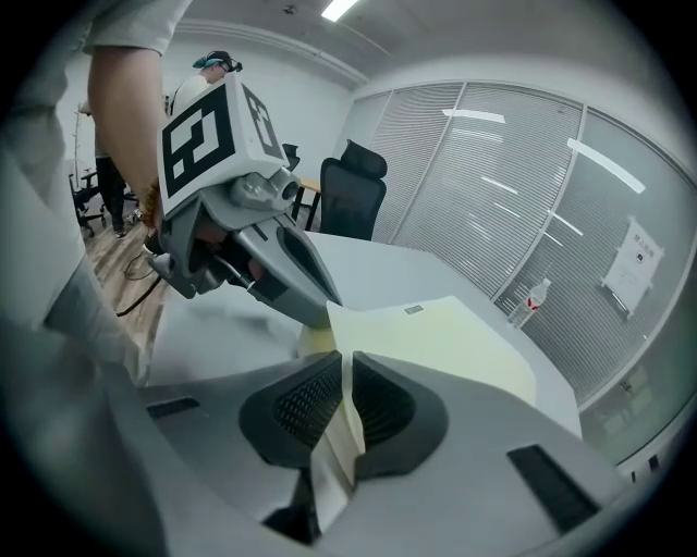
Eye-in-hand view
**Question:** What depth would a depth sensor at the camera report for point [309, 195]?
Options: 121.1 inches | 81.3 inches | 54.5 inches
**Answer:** 121.1 inches

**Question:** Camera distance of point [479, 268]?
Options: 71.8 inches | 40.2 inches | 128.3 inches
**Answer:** 40.2 inches

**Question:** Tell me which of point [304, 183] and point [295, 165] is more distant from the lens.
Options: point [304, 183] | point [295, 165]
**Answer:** point [295, 165]

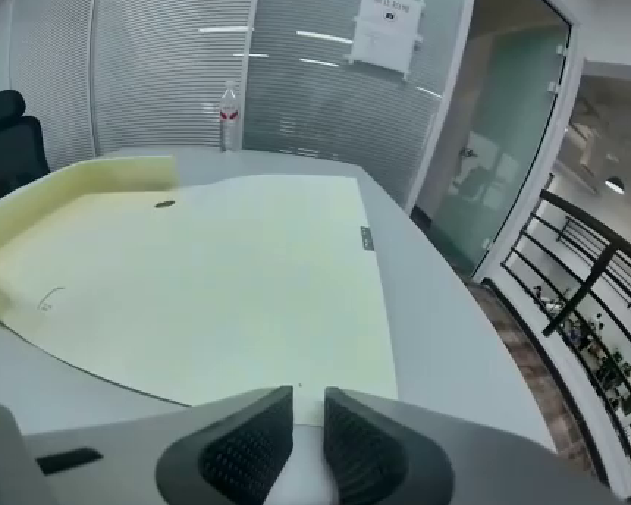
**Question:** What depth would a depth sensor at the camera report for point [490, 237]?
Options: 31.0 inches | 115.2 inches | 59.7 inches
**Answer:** 59.7 inches

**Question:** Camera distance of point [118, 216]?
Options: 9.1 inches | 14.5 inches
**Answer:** 9.1 inches

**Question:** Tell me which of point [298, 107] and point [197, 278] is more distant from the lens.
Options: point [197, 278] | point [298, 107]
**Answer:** point [298, 107]

